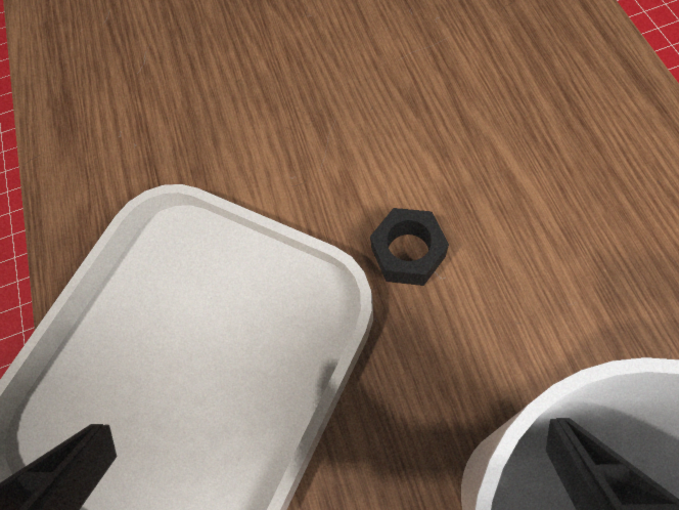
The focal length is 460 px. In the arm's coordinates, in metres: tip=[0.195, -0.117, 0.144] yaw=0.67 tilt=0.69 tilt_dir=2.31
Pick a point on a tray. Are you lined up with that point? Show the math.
Tray: pixel (190, 369)
Spot straight below the gripper: (359, 435)
Error right in the picture ≈ -0.078 m
Error up in the picture ≈ 0.030 m
Picture right, in the arm's axes = (cos(yaw), sin(yaw)) = (cos(0.67), sin(0.67)) = (0.784, 0.621)
Picture up, in the arm's axes = (-sin(yaw), cos(yaw)) = (-0.621, 0.784)
Move = error right × picture right + error up × picture up = -0.078 × (0.784, 0.621) + 0.030 × (-0.621, 0.784) = (-0.080, -0.025) m
Target = tip + move = (0.195, -0.117) + (-0.080, -0.025) = (0.115, -0.142) m
Length of the move = √((-0.080)² + (-0.025)²) = 0.084 m
Lined up (within 0.02 m)? 0.084 ≥ 0.02, so no
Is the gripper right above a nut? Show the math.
Nut: pixel (412, 226)
Spot straight below the gripper: (359, 435)
Error right in the picture ≈ 0.027 m
Error up in the picture ≈ 0.096 m
Picture right, in the arm's axes = (cos(yaw), sin(yaw)) = (cos(0.67), sin(0.67)) = (0.784, 0.621)
Picture up, in the arm's axes = (-sin(yaw), cos(yaw)) = (-0.621, 0.784)
Move = error right × picture right + error up × picture up = 0.027 × (0.784, 0.621) + 0.096 × (-0.621, 0.784) = (-0.038, 0.092) m
Target = tip + move = (0.195, -0.117) + (-0.038, 0.092) = (0.157, -0.025) m
Length of the move = √((-0.038)² + 0.092²) = 0.100 m
Lined up (within 0.02 m)? 0.100 ≥ 0.02, so no
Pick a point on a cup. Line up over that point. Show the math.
Cup: pixel (630, 417)
Spot straight below the gripper: (359, 435)
Error right in the picture ≈ 0.086 m
Error up in the picture ≈ 0.005 m
Picture right, in the arm's axes = (cos(yaw), sin(yaw)) = (cos(0.67), sin(0.67)) = (0.784, 0.621)
Picture up, in the arm's axes = (-sin(yaw), cos(yaw)) = (-0.621, 0.784)
Move = error right × picture right + error up × picture up = 0.086 × (0.784, 0.621) + 0.005 × (-0.621, 0.784) = (0.064, 0.057) m
Target = tip + move = (0.195, -0.117) + (0.064, 0.057) = (0.259, -0.060) m
Length of the move = √(0.064² + 0.057²) = 0.086 m
Lined up already (within 0.02 m)? 0.086 ≥ 0.02, so no
